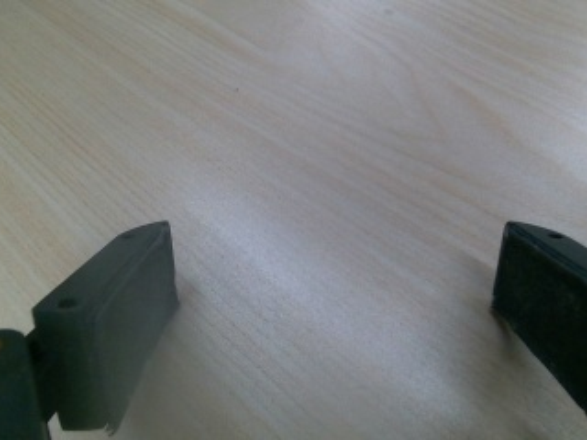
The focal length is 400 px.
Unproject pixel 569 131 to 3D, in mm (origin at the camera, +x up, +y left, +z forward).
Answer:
(29, -90, 127)

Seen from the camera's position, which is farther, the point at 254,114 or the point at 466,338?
the point at 254,114

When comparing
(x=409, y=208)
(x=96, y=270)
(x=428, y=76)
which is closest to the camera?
(x=96, y=270)

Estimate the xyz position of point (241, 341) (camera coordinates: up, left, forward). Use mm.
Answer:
(-30, 13, 98)

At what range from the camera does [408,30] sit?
0.15 m

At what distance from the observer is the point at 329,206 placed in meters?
0.12

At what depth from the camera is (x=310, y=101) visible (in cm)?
13.6

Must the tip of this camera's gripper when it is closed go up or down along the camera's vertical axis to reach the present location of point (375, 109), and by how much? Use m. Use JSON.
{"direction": "up", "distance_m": 0.044}

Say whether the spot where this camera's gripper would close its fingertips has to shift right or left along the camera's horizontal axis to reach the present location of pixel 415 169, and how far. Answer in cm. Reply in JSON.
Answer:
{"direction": "right", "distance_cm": 2.7}

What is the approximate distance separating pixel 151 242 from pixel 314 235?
1.82 inches

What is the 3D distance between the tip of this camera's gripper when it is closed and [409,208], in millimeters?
25

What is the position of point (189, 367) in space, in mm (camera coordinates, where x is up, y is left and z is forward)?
(-35, 25, 96)

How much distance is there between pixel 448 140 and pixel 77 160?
0.12 m

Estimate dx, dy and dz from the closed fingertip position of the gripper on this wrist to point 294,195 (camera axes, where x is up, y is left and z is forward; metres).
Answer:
(0.014, 0.010, 0.006)

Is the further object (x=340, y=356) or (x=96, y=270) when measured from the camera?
(x=340, y=356)

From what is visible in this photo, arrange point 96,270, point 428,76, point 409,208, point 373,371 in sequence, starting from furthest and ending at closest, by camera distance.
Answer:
point 428,76 → point 409,208 → point 373,371 → point 96,270

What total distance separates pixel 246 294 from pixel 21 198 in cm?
7.6

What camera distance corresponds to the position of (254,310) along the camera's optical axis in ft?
0.33

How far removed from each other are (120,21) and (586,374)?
0.18 metres

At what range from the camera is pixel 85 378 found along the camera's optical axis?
6.1cm

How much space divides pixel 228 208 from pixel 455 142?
0.244 feet

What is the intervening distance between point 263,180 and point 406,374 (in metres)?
0.07

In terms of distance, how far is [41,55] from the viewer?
0.15m

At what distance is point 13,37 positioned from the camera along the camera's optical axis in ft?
0.51

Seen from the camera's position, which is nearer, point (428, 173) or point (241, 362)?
point (241, 362)

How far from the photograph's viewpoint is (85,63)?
0.484 ft

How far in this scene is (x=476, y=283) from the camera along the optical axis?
0.10 m
